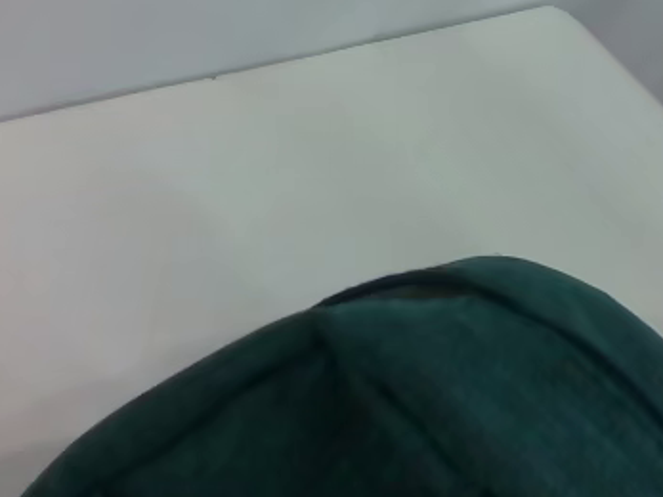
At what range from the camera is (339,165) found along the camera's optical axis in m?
0.556

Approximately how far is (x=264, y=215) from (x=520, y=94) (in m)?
0.258

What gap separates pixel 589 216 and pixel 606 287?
54 millimetres

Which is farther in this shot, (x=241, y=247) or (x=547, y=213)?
(x=547, y=213)

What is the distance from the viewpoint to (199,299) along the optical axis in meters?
0.453

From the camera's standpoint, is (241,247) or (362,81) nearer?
(241,247)

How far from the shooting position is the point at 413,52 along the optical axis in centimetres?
66.4

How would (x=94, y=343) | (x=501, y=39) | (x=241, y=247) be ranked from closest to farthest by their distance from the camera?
(x=94, y=343)
(x=241, y=247)
(x=501, y=39)

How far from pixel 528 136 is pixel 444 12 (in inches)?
3.57

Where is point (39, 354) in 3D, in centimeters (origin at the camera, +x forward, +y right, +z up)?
(39.8, -9.7, -3.5)

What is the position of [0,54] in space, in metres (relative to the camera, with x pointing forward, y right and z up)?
(0.421, -0.117, 0.069)

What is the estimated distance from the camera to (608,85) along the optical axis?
0.776 m

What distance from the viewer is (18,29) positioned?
0.414 metres

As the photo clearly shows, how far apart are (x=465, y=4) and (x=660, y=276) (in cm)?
20.1

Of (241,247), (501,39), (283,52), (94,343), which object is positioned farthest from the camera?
(501,39)

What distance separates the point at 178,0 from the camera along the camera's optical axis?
470 millimetres

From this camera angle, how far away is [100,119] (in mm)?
487

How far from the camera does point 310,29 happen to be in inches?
22.77

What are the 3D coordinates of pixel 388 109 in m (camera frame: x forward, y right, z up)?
(0.612, 0.030, 0.073)

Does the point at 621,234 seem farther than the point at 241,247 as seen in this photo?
Yes

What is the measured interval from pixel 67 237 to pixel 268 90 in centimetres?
16.0

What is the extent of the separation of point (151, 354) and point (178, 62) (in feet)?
0.493

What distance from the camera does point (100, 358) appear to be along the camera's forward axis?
0.410 metres
